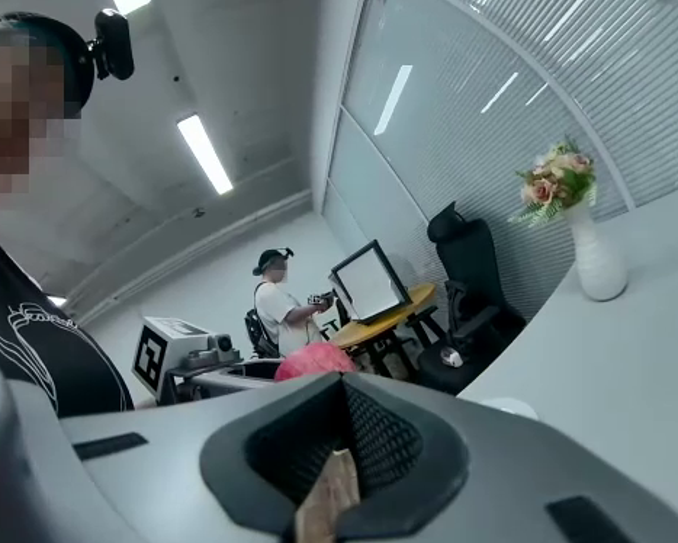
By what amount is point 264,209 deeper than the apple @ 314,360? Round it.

Approximately 3.3 m

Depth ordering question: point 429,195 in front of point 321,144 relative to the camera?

Yes

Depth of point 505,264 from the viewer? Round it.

Approximately 1.1 m

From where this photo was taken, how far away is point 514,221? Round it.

Approximately 0.4 m

